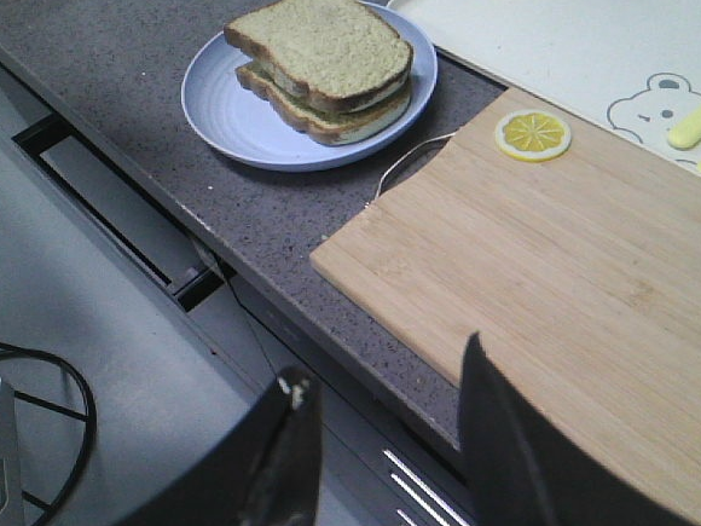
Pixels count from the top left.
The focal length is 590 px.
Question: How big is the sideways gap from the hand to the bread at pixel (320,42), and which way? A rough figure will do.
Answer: 0.05 metres to the left, more or less.

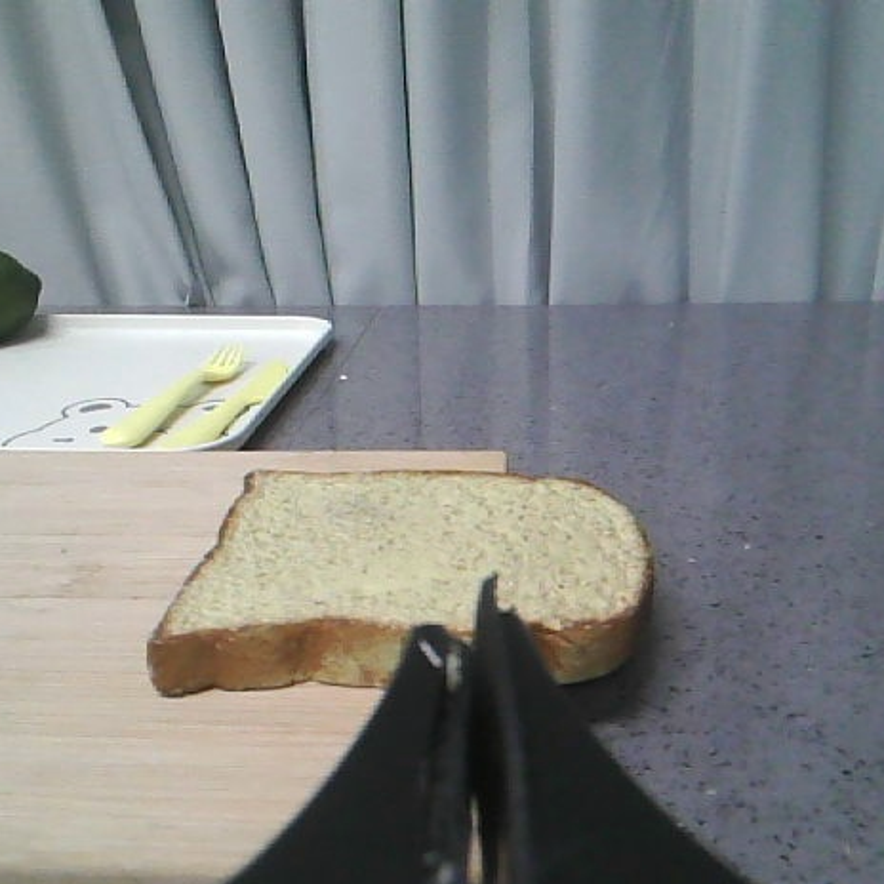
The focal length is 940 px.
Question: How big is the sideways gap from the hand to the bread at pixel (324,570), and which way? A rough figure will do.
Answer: 0.04 metres to the left, more or less.

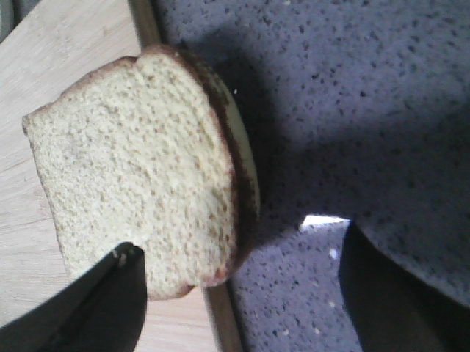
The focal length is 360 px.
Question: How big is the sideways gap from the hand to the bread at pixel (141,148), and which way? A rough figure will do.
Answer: 0.04 metres to the left, more or less.

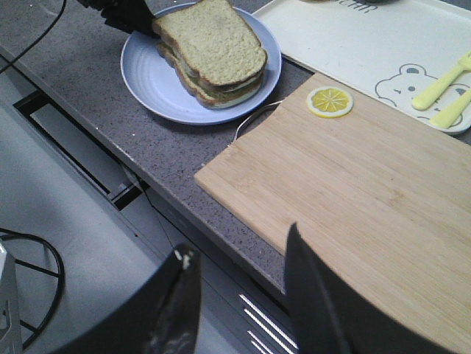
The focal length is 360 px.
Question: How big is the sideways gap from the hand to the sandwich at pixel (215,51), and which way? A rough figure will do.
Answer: 0.03 metres to the left, more or less.

